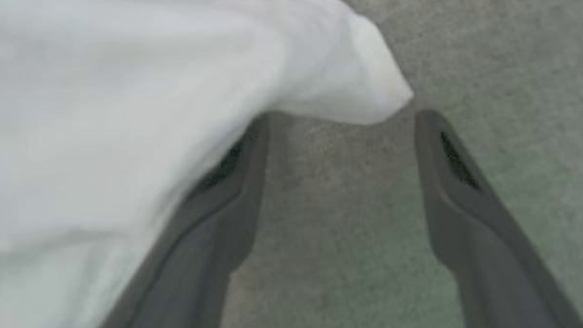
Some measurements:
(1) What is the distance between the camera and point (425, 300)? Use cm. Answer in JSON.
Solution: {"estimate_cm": 11.8}
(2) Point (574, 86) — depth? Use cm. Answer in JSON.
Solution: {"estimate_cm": 10.8}
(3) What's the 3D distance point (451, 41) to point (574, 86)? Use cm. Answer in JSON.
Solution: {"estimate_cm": 3.2}
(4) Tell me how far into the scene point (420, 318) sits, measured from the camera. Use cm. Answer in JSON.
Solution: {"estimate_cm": 11.8}
